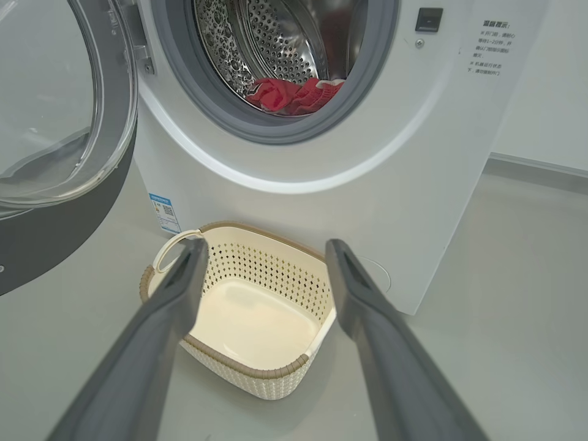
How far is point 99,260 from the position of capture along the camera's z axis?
1.996 ft

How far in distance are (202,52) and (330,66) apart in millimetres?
302

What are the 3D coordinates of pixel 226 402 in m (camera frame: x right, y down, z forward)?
(-0.095, 0.260, 0.420)

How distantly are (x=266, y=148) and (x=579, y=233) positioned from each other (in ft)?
2.481

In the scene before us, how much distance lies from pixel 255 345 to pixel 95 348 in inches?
10.50

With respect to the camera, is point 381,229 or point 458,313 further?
point 458,313

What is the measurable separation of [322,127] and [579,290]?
604 mm

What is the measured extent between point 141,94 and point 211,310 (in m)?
0.381

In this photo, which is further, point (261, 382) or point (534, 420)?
point (534, 420)

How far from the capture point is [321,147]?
407 millimetres

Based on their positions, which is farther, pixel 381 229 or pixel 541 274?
pixel 541 274

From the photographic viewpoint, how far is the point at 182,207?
570mm

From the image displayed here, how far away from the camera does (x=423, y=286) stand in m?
0.474

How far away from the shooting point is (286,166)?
44.5cm

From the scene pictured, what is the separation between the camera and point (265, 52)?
0.658 metres

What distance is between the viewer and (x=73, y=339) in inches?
18.42

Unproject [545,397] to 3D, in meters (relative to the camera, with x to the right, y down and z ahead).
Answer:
(0.358, 0.252, 0.460)

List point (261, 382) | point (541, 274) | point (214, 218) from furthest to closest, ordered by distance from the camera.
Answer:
point (541, 274)
point (214, 218)
point (261, 382)

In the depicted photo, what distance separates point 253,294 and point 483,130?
422 millimetres

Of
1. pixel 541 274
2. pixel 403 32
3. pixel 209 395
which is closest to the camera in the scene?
pixel 403 32

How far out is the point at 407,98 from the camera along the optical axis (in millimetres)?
334

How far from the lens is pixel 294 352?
479 mm

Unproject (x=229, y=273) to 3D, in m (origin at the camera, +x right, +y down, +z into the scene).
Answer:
(-0.123, 0.101, 0.569)
